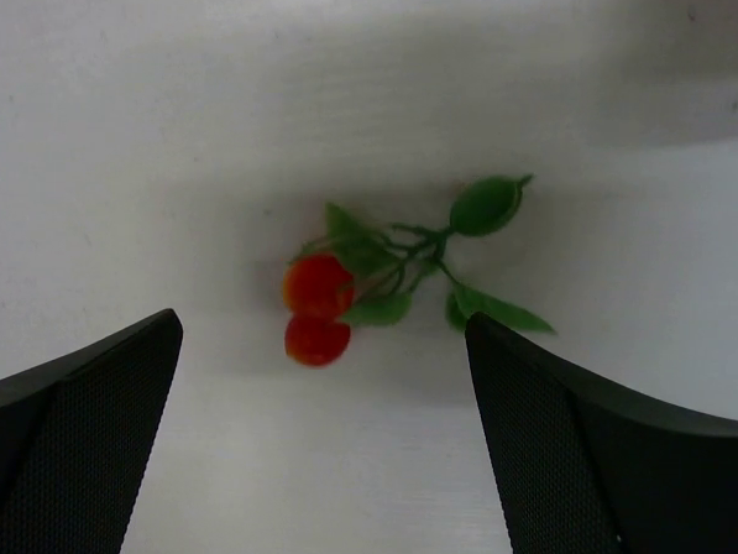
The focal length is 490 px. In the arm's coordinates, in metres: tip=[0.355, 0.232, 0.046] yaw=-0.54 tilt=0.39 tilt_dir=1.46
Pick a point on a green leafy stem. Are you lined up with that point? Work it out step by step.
Green leafy stem: pixel (387, 266)
Going straight down, the gripper lands at: (328, 303)
Gap right in the image ≈ 0.017 m
Gap up in the image ≈ 0.004 m
Image right, in the arm's axes = (cos(yaw), sin(yaw)) = (cos(-0.54), sin(-0.54)) = (0.858, -0.514)
Image up, in the arm's axes = (-sin(yaw), cos(yaw)) = (0.514, 0.858)
Move = gap right * image right + gap up * image up = 0.017 * (0.858, -0.514) + 0.004 * (0.514, 0.858) = (0.017, -0.005) m
Goal = tip + move = (0.355, 0.232) + (0.017, -0.005) = (0.372, 0.227) m
Distance to move = sqrt(0.017^2 + (-0.005)^2) = 0.018 m
Lined up (within 0.02 m)? 0.018 < 0.02, so yes
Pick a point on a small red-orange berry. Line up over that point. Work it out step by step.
Small red-orange berry: pixel (315, 341)
Going straight down, the gripper lands at: (328, 303)
Gap right in the image ≈ -0.005 m
Gap up in the image ≈ -0.019 m
Image right, in the arm's axes = (cos(yaw), sin(yaw)) = (cos(-0.54), sin(-0.54)) = (0.858, -0.514)
Image up, in the arm's axes = (-sin(yaw), cos(yaw)) = (0.514, 0.858)
Move = gap right * image right + gap up * image up = -0.005 * (0.858, -0.514) + (-0.019) * (0.514, 0.858) = (-0.014, -0.014) m
Goal = tip + move = (0.355, 0.232) + (-0.014, -0.014) = (0.341, 0.218) m
Distance to move = sqrt((-0.014)^2 + (-0.014)^2) = 0.01980 m
Lined up to begin with (within 0.02 m)? 0.01980 < 0.02, so yes
